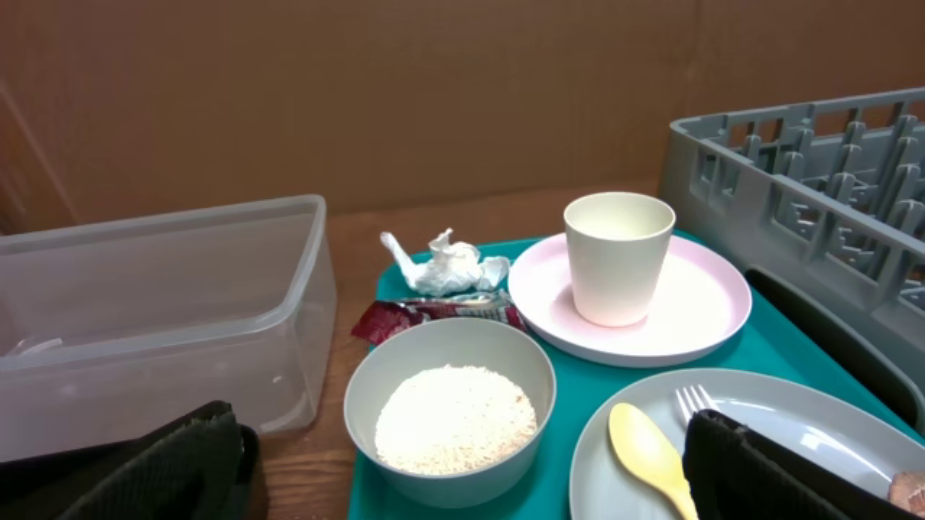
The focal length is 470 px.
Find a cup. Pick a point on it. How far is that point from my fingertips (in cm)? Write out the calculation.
Where the fingertips would meet: at (459, 427), depth ≈ 9.5 cm
Cup: at (617, 223), depth ≈ 36.2 cm
Ahead = object depth − fingertip depth = 36.2 − 9.5 = 26.7 cm
Right of the fingertips ≈ 12.0 cm
Down from the fingertips ≈ -6.3 cm
Total distance = √(ahead² + right² + down²) = √(26.7² + 12.0² + (-6.3)²) = 29.9 cm
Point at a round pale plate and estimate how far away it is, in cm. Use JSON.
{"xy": [701, 302], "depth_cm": 37.2}
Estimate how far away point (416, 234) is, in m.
0.545
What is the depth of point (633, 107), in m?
0.584
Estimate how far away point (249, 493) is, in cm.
24.3
